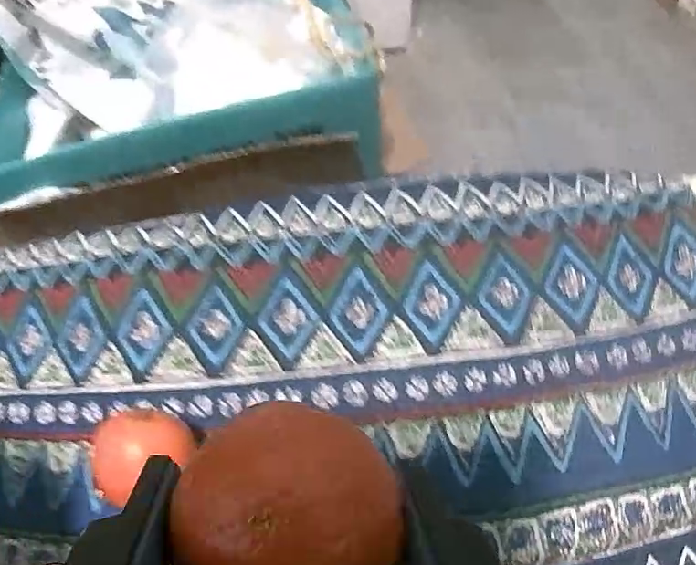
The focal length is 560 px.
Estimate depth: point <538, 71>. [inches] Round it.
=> Roughly 42 in.
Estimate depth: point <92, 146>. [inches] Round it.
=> Roughly 16 in.
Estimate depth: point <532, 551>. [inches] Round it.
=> Roughly 8 in.
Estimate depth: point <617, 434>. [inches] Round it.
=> Roughly 9 in.
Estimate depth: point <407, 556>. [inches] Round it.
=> Roughly 4 in.
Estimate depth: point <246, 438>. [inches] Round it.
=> Roughly 4 in.
